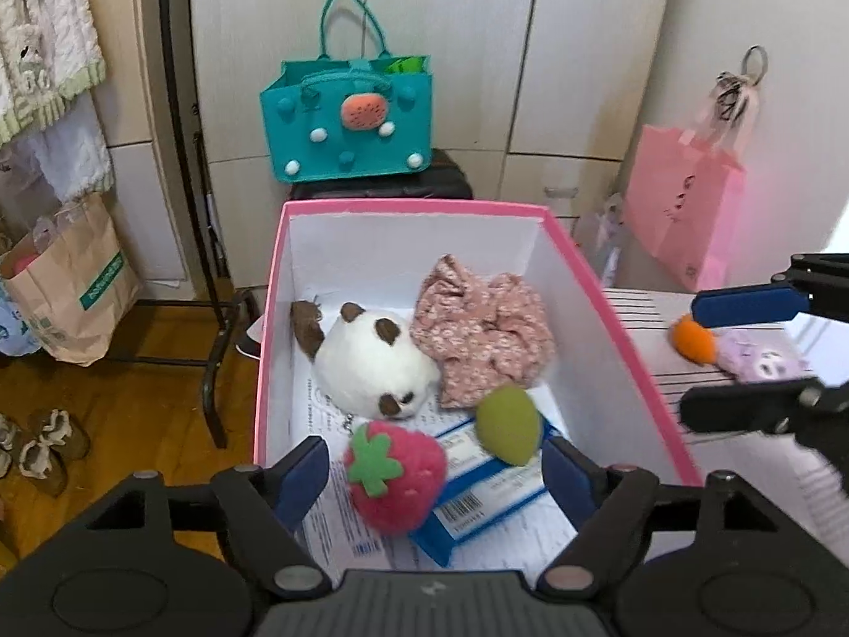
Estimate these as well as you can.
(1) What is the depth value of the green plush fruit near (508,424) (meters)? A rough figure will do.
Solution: 0.28 meters.
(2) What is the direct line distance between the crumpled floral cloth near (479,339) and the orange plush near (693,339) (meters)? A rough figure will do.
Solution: 0.24 meters.
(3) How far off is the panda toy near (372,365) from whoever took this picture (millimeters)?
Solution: 278 millimeters.
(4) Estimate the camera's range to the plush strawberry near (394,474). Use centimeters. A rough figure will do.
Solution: 24 centimeters.
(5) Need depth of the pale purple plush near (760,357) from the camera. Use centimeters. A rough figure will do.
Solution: 37 centimeters.
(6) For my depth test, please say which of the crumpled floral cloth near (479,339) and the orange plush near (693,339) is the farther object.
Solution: The orange plush.
